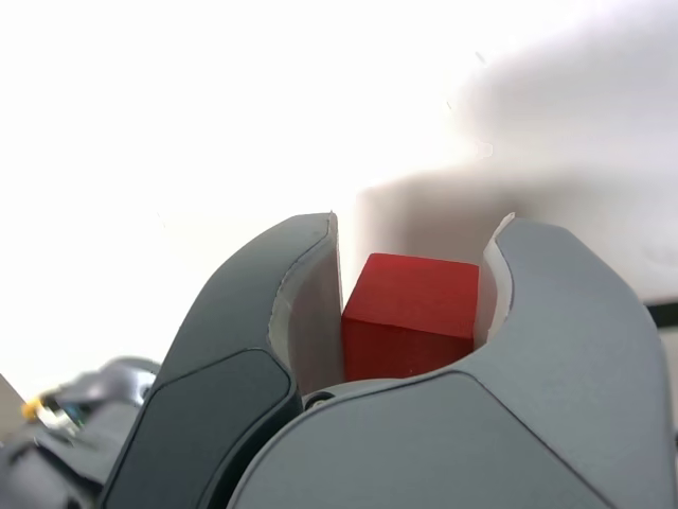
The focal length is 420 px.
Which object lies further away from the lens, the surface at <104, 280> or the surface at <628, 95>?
surface at <104, 280>
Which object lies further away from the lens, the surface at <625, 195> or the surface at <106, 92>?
surface at <106, 92>
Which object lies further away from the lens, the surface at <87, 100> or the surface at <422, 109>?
surface at <87, 100>
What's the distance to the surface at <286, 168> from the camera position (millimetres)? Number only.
210
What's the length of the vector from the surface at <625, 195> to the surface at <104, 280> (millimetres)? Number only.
308
